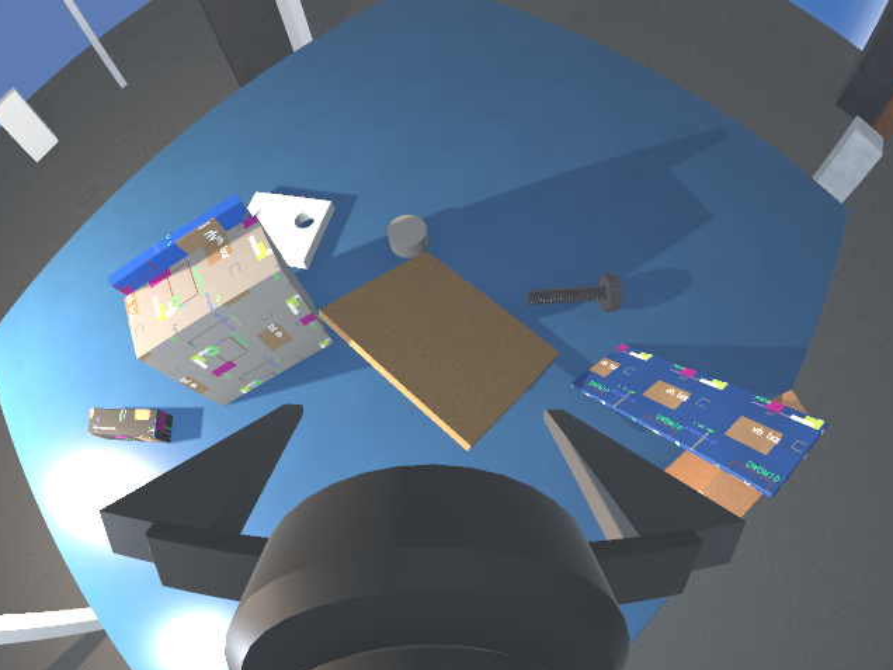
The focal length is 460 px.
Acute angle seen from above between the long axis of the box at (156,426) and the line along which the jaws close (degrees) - 2 degrees
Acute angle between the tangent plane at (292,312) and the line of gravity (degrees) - 0 degrees
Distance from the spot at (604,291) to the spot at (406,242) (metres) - 0.212 m
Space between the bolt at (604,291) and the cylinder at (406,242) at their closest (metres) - 0.122 m
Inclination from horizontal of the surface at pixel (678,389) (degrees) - 49 degrees
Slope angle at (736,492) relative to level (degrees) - 0 degrees
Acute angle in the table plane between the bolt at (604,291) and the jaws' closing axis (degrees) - 3 degrees
